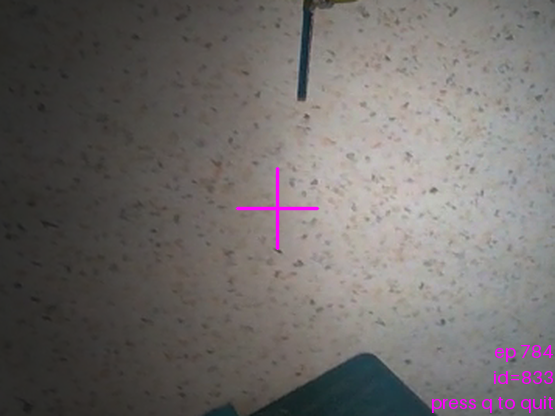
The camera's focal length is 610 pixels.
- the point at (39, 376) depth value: 8.6 inches.
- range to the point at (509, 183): 11.4 inches.
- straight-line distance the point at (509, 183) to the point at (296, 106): 5.0 inches.
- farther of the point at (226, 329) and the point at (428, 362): The point at (428, 362).
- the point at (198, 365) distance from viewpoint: 9.7 inches.
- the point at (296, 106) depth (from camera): 8.8 inches.
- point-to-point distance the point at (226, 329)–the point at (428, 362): 4.7 inches.
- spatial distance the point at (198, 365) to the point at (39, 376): 2.3 inches.
